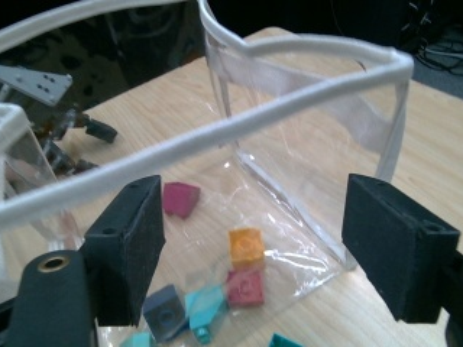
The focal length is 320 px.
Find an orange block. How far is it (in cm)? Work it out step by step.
Pixel: (246, 249)
Edge pixels: (245, 228), (248, 267)
Apparent size = sqrt((248 - 245)**2 + (267 - 228)**2) = 39 px
Actual size ~ 3.8 cm
Depth = focal length * actual size / apparent size = 320 * 3.8 / 39 = 31.2 cm
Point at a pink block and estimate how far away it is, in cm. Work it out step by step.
Pixel: (245, 281)
Edge pixels: (227, 288), (262, 288)
Apparent size = 262 - 227 = 35 px
Actual size ~ 3.1 cm
Depth = focal length * actual size / apparent size = 320 * 3.1 / 35 = 28.3 cm
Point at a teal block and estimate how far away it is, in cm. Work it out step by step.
Pixel: (204, 301)
Edge pixels: (189, 319), (226, 311)
Apparent size = sqrt((226 - 189)**2 + (319 - 311)**2) = 38 px
Actual size ~ 3.1 cm
Depth = focal length * actual size / apparent size = 320 * 3.1 / 38 = 26.1 cm
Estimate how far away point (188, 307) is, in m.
0.255
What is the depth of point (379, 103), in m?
0.174
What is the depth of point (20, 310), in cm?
5.3
